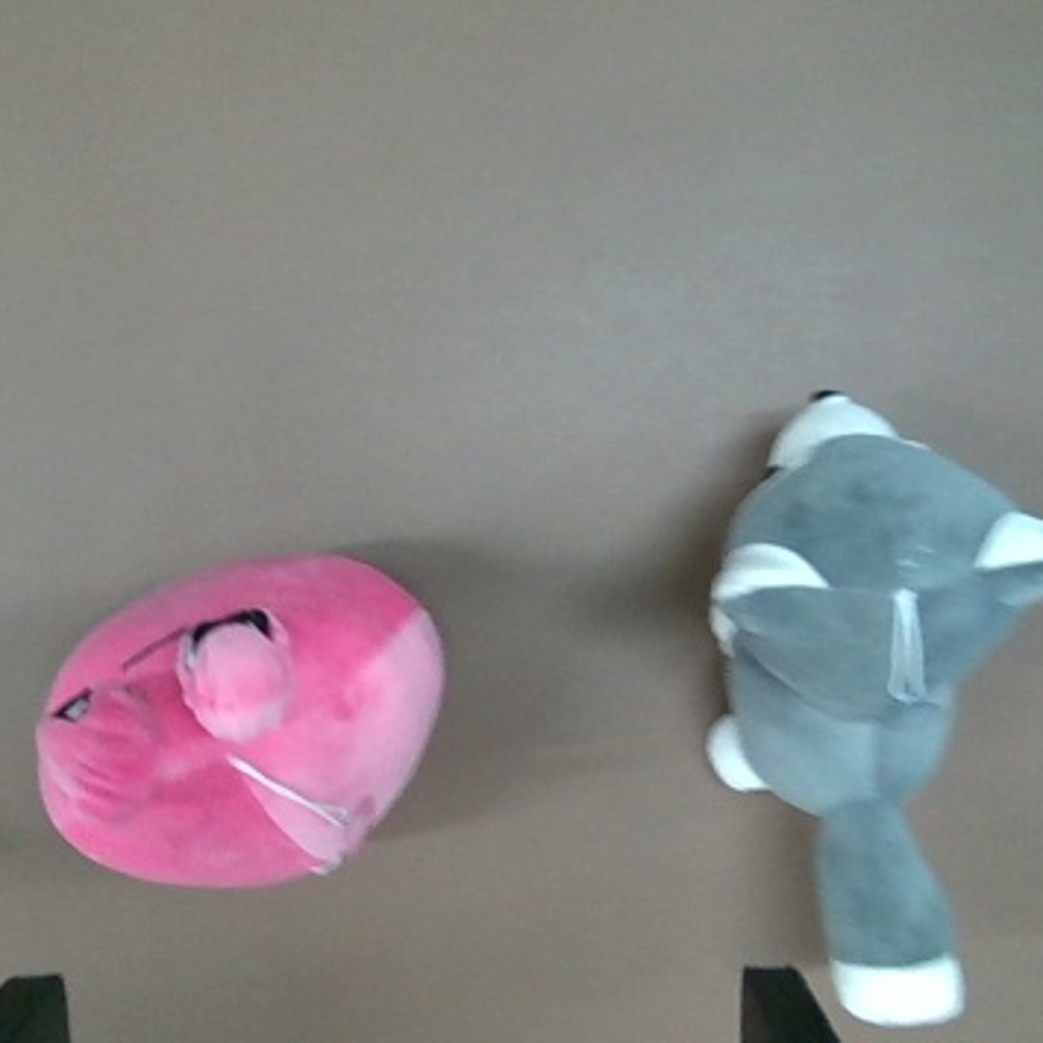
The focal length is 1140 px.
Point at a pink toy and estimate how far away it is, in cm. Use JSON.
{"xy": [236, 727], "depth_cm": 41.0}
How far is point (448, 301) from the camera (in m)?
0.577
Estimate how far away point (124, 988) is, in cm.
62.1
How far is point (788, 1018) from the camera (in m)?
0.131
